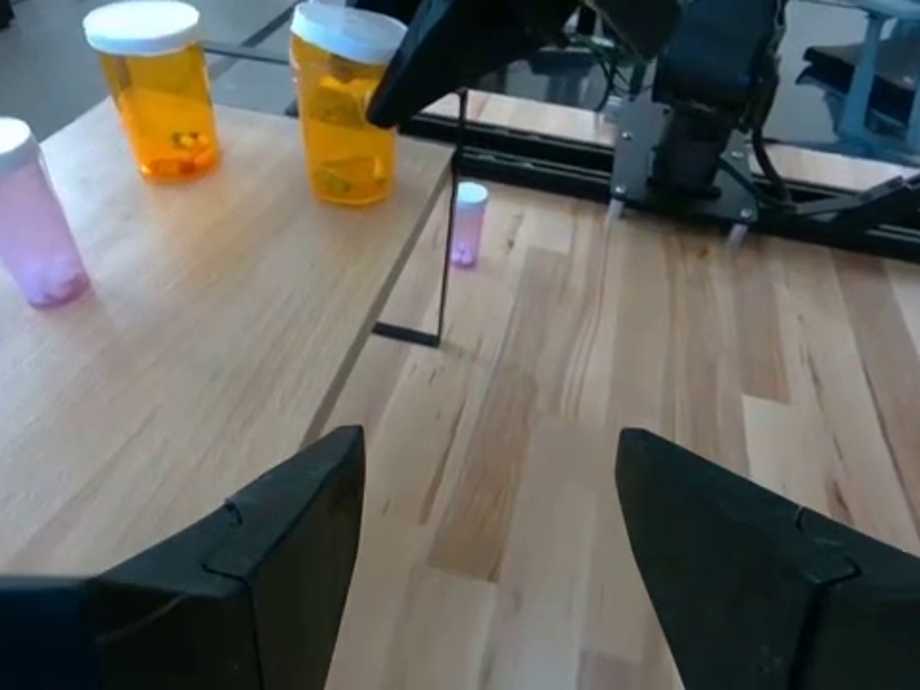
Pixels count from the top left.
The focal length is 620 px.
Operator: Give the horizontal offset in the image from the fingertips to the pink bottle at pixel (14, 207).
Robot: For the pink bottle at pixel (14, 207): 15.1 centimetres to the left.
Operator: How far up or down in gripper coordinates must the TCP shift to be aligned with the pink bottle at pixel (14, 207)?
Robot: The TCP, moving up or down in gripper coordinates to center on the pink bottle at pixel (14, 207), needs to go 3.1 centimetres up.
